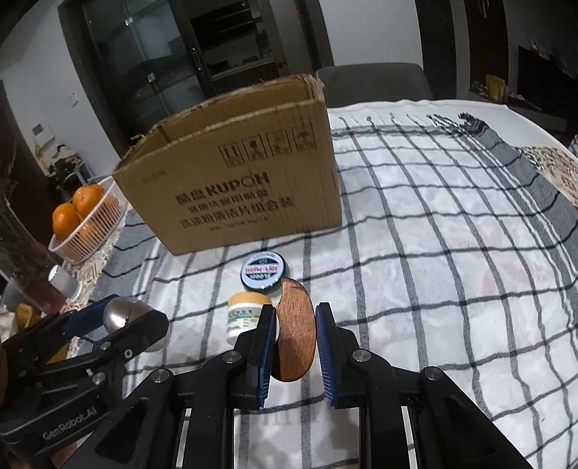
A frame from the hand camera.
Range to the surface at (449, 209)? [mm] approximately 247 millimetres
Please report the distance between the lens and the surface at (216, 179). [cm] approximately 21.4 centimetres
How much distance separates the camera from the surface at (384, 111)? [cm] approximately 50.3 centimetres
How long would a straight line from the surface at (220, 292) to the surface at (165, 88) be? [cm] approximately 157.6 centimetres
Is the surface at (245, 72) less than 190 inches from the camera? yes
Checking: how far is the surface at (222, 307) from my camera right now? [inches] approximately 9.2 inches
